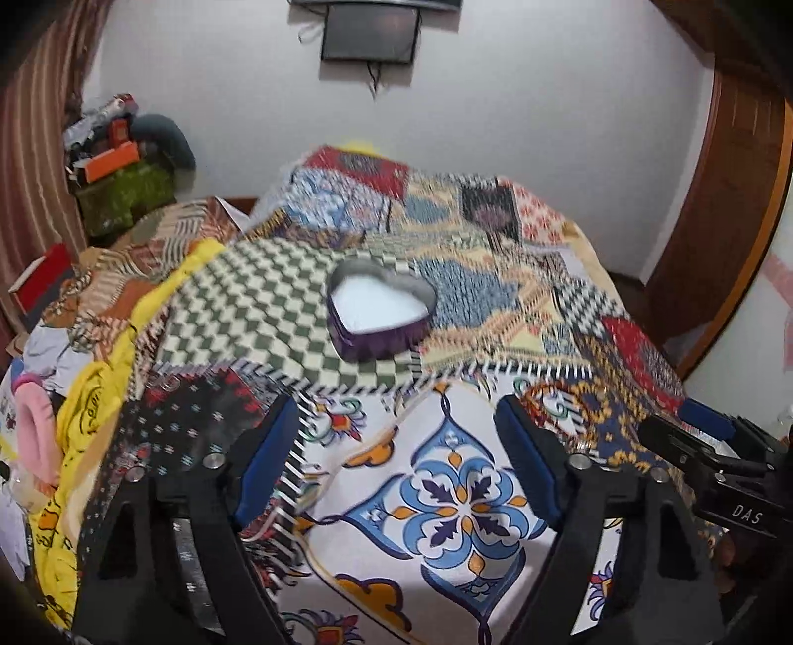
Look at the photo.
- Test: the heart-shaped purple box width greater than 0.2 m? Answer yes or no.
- no
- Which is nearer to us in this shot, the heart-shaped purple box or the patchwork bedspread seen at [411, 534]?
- the patchwork bedspread
